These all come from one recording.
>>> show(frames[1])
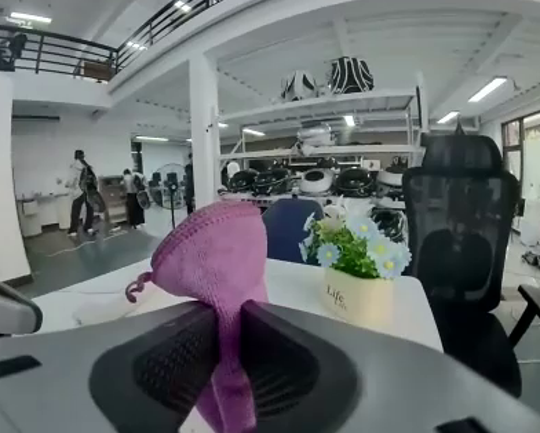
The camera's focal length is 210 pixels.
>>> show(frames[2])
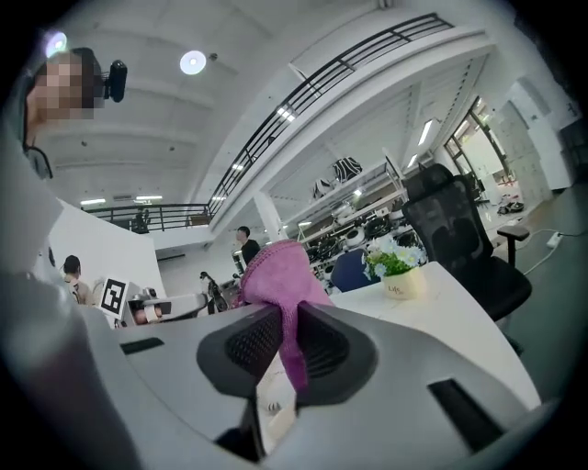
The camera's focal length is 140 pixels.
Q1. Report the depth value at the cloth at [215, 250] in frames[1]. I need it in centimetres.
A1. 10 cm

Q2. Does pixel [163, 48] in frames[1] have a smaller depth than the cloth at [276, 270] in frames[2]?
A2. no

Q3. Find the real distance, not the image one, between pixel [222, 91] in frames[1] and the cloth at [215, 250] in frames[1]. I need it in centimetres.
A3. 394 cm

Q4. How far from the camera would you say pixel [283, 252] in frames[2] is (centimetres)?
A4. 11 cm

